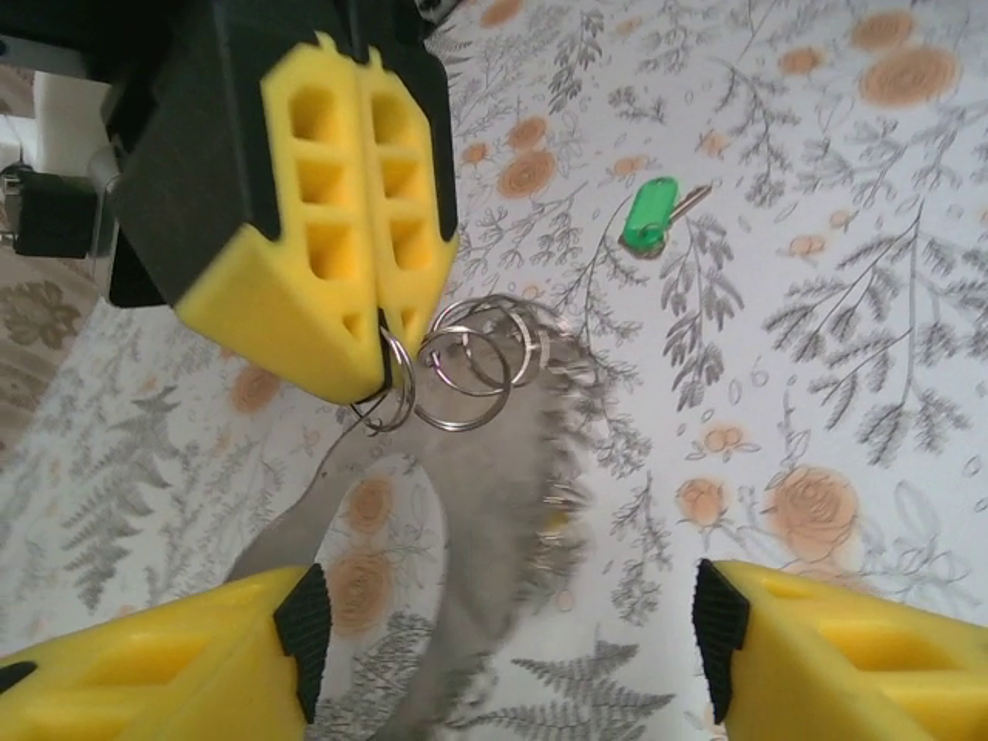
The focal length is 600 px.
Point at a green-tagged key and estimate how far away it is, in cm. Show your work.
Position in the image: (656, 209)
Edges: (627, 247), (678, 185)
Span in the image = √((678 − 627)² + (247 − 185)²) = 80 px
Real span ≈ 4.4 cm
Distance from the camera = focal length × real span ÷ span in the image = 600 × 4.4 ÷ 80 = 33.0 cm
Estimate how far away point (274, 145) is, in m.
0.097
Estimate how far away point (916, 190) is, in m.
0.257
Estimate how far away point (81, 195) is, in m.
0.159
